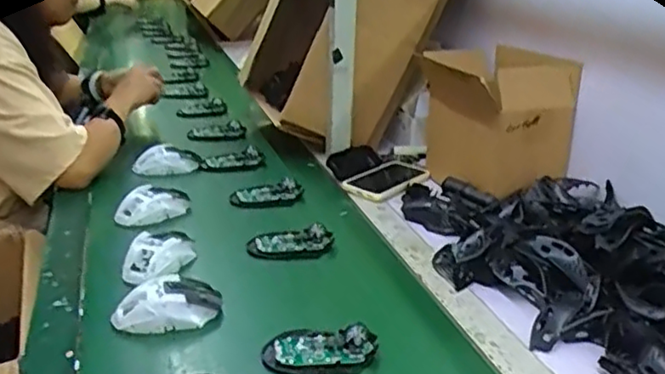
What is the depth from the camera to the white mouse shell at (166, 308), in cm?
74.7
